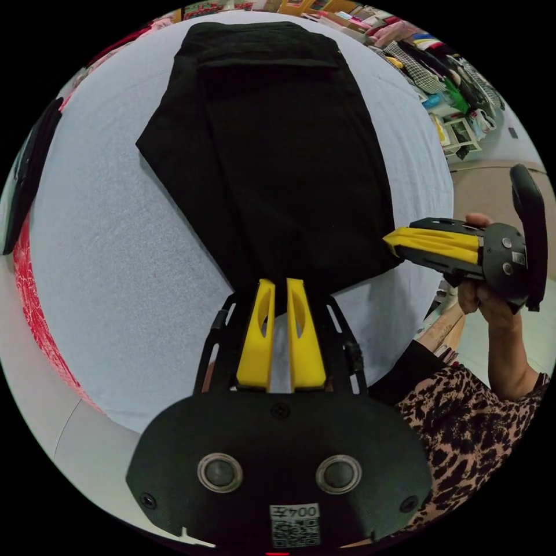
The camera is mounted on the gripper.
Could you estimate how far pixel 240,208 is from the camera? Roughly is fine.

0.18 m.

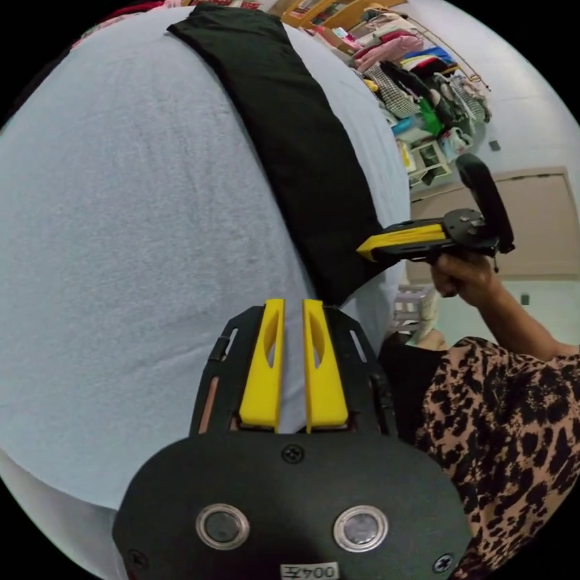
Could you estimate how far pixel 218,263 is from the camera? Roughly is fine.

0.21 m.

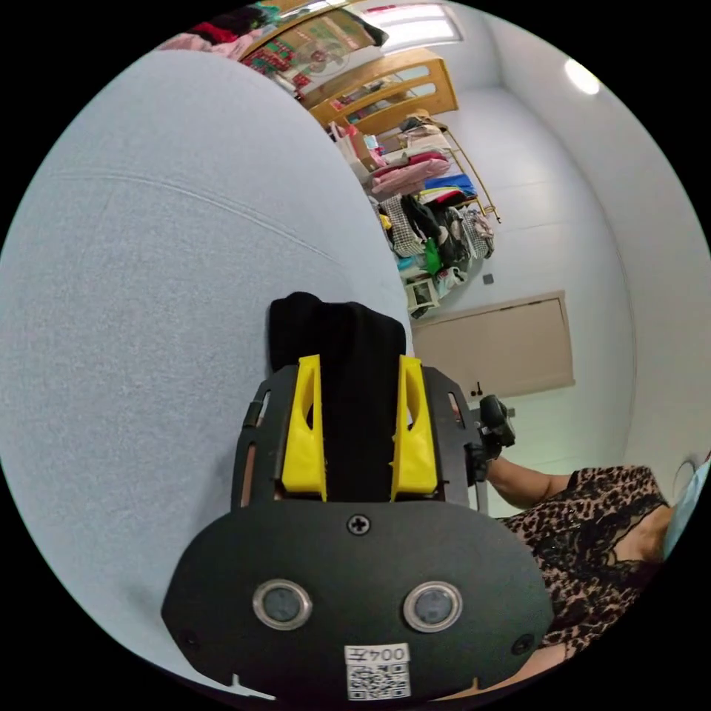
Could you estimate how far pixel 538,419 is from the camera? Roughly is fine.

2.27 m.

